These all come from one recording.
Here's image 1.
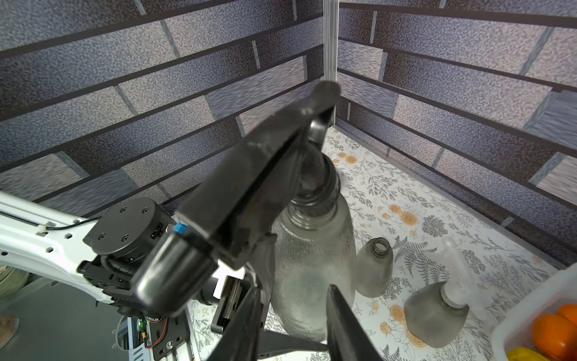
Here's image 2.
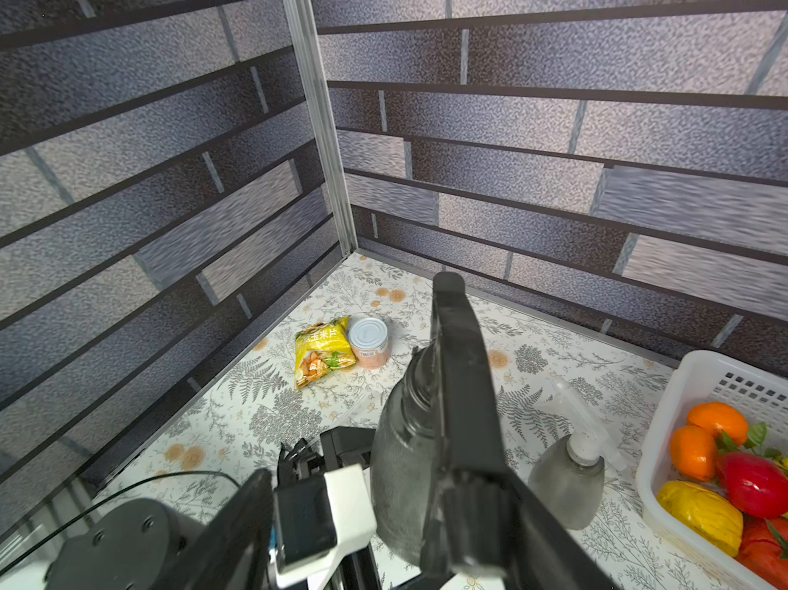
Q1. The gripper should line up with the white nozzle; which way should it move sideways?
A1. Right.

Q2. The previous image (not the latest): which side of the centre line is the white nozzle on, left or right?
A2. Right.

